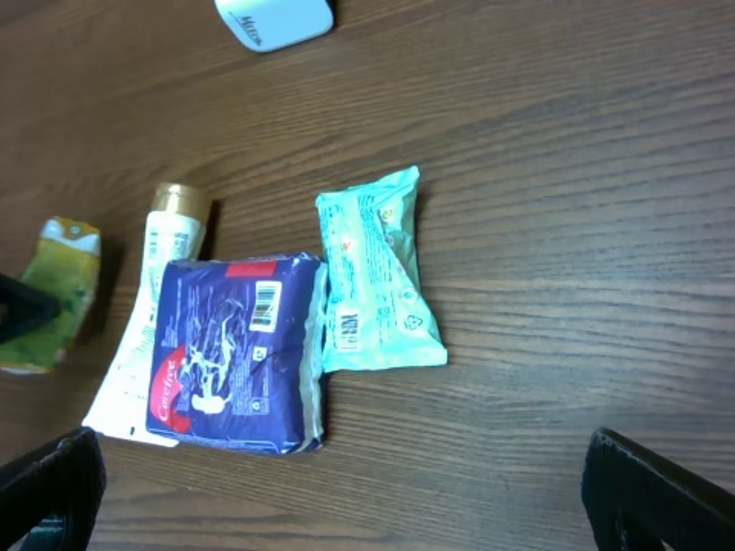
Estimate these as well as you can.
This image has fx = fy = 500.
Q1. If a flashlight at the purple pack were aimed straight at the mint-green packet near 383,334, which way across the photo would its beam point, left or right?
A1. Right.

Q2. If you rotated the image a full 360 degrees, which side of the white squeeze tube would the mint-green packet near 383,334 be on, right or left?
A2. Right.

Q3. Fill the blank with right or left so the sentence is incorrect for the camera view: 'The gripper is not to the ___ of the white squeeze tube.'
A3. Right.

